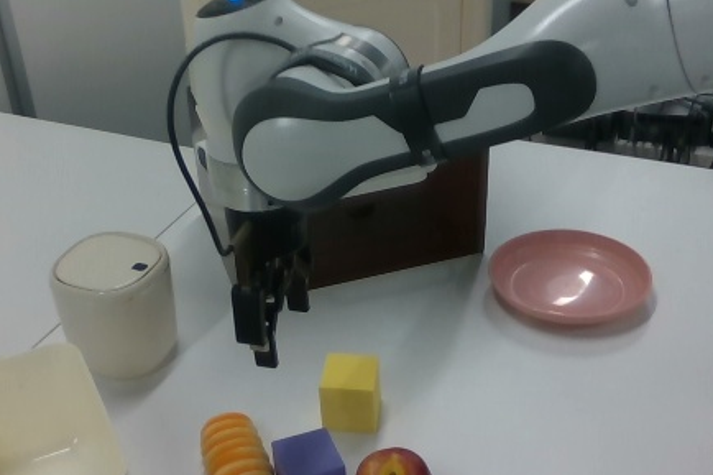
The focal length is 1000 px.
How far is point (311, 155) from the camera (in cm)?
69.2
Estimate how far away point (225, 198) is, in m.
0.86
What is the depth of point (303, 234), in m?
0.89
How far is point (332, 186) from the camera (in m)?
0.71
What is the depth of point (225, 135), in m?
0.82
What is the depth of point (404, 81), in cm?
66.2
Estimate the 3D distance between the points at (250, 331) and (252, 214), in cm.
10.8
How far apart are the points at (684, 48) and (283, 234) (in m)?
0.37
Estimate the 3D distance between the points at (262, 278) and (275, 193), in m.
0.19
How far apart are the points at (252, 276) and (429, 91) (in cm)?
30.4
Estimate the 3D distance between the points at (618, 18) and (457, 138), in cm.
12.3
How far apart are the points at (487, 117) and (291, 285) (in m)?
0.39
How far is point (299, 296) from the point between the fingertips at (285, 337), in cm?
4.7
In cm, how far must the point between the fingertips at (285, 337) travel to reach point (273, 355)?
5.4
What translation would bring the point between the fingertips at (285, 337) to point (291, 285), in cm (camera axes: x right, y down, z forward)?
0.7, -5.0, 1.8
